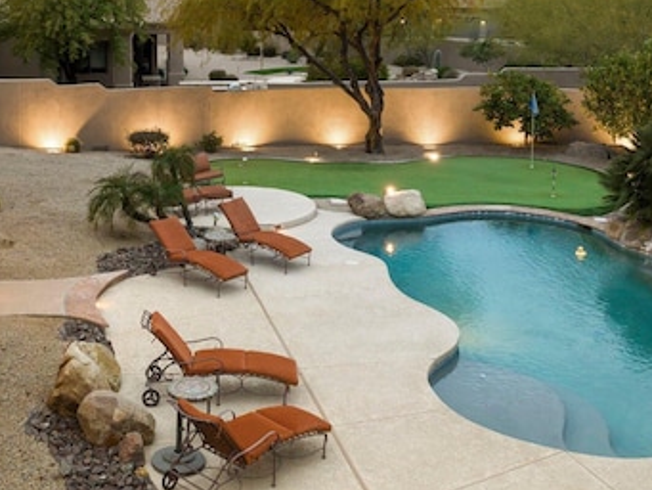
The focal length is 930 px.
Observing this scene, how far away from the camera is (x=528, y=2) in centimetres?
4343

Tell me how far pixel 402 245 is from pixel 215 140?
10.8 m

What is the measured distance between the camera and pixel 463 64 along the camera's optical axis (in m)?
53.1

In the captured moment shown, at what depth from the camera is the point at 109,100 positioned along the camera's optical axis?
27.2 metres

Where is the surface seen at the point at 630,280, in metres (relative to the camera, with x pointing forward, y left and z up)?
(17.06, -5.50, -0.63)

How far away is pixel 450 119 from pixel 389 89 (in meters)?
2.29

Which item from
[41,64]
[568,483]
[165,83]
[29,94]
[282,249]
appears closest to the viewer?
[568,483]

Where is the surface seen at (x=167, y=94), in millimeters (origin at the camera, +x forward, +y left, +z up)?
(27879, 4799, 4538)

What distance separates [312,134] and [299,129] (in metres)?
0.48

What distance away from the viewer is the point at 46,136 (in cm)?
2668

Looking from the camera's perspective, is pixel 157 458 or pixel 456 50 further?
pixel 456 50

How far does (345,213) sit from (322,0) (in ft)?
25.6

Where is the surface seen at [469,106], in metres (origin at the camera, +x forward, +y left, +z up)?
(30.48, -4.70, 4.55)

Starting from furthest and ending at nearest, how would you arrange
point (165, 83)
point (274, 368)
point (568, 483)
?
point (165, 83) > point (274, 368) > point (568, 483)

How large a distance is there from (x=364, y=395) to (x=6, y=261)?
6.67 m

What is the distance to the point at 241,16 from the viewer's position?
2634cm

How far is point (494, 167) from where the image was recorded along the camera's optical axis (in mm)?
27077

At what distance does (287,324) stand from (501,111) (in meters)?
18.1

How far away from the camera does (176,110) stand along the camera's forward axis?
28032 mm

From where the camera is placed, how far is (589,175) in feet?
85.4

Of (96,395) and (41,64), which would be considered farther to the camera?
(41,64)

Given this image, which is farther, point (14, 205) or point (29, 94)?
point (29, 94)

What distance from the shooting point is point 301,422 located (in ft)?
29.8
